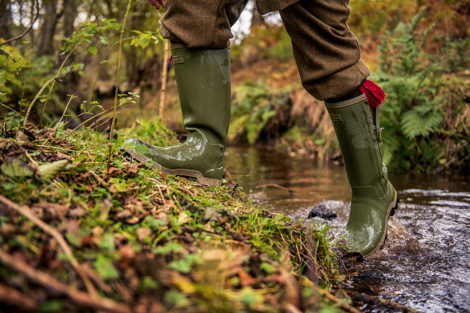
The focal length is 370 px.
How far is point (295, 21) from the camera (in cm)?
91.0
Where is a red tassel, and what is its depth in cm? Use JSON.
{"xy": [372, 93], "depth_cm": 94.5}
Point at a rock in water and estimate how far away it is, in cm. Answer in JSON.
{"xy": [322, 212], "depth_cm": 112.8}
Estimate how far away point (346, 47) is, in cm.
92.6
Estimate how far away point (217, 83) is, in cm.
98.8
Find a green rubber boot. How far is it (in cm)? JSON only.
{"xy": [364, 173], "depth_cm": 98.0}
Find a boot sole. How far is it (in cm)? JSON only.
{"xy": [176, 171], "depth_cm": 95.8}
